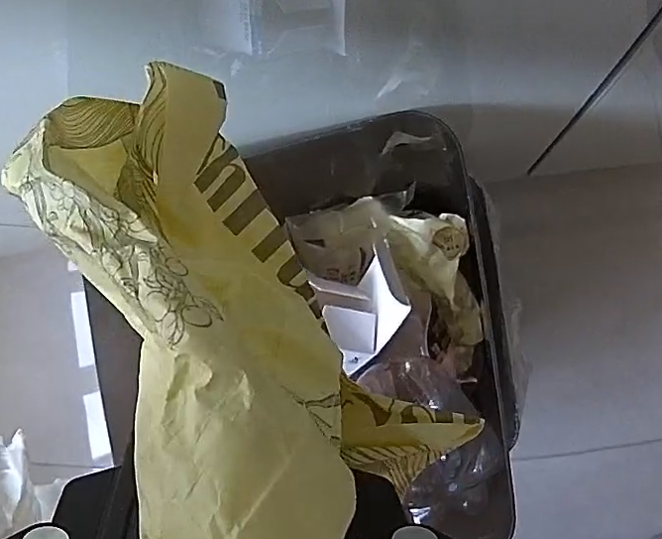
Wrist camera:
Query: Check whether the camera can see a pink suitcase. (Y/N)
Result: N
Query: Compute the depth of the yellow wrapper at pixel [230, 421] in camera coordinates.
Result: roughly 0.067 m
